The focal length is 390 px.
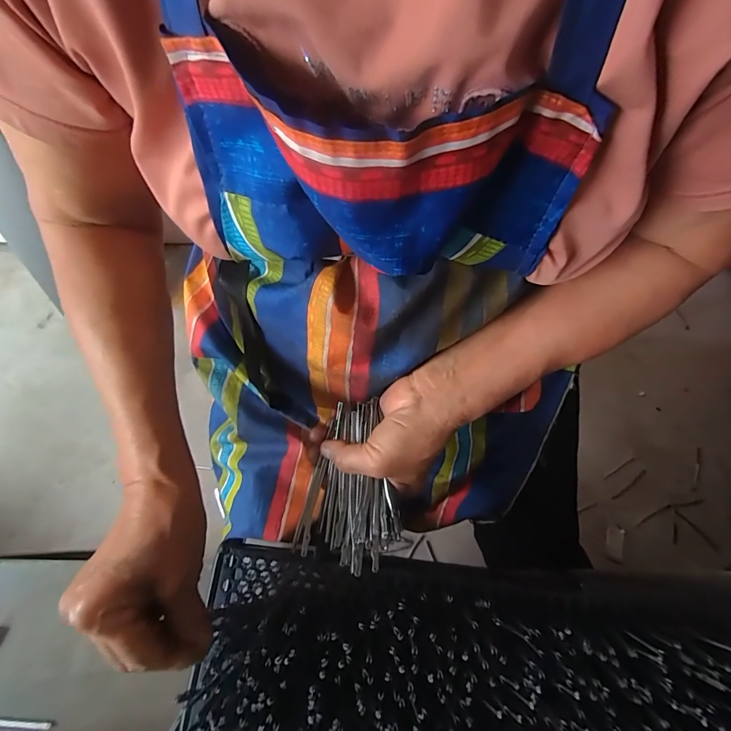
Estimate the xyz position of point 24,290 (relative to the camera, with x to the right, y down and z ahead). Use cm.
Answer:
(-96.7, -21.3, 110.6)

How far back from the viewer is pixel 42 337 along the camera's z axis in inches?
43.27

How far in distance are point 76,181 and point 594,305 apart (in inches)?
13.87

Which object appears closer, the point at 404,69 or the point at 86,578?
the point at 404,69

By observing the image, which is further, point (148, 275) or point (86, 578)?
point (148, 275)

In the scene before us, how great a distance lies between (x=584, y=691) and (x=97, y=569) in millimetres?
309

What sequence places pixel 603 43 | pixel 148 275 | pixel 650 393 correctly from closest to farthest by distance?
pixel 603 43
pixel 148 275
pixel 650 393

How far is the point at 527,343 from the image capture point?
11.03 inches

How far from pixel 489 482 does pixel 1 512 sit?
3.523 ft

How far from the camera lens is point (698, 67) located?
0.462ft

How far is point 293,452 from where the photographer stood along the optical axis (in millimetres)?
407

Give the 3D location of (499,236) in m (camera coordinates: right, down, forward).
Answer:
(0.072, -0.069, 0.208)

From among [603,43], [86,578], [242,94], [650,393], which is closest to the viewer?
[603,43]

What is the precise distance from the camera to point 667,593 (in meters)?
0.442

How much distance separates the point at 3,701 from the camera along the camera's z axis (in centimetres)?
35.7

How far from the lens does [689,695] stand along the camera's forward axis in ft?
0.796

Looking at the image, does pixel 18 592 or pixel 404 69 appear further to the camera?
pixel 18 592

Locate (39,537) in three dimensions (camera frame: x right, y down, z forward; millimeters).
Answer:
(-722, 381, 861)

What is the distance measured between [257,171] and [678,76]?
17.6 centimetres

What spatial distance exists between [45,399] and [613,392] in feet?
4.755

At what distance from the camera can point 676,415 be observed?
911mm

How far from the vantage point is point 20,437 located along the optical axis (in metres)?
0.983

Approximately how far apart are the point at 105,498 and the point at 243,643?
81.4 centimetres
